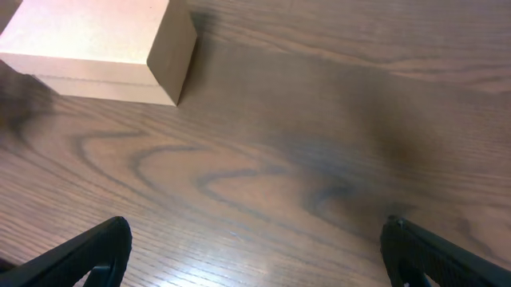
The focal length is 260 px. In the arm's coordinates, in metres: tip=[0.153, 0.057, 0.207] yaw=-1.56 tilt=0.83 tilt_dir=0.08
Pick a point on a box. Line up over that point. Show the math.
Box: at (105, 49)
Spot straight below the gripper: (268, 247)
Error right in the picture ≈ -0.174 m
Error up in the picture ≈ 0.200 m
Picture right, in the arm's axes = (cos(yaw), sin(yaw)) = (cos(-1.56), sin(-1.56)) = (0.011, -1.000)
Picture up, in the arm's axes = (-sin(yaw), cos(yaw)) = (1.000, 0.011)
Move = error right × picture right + error up × picture up = -0.174 × (0.011, -1.000) + 0.200 × (1.000, 0.011) = (0.198, 0.176) m
New position = tip + move = (0.153, 0.057) + (0.198, 0.176) = (0.351, 0.233) m
Distance to move = √(0.198² + 0.176²) = 0.265 m
Lined up to begin with (within 0.02 m)? 0.265 ≥ 0.02, so no
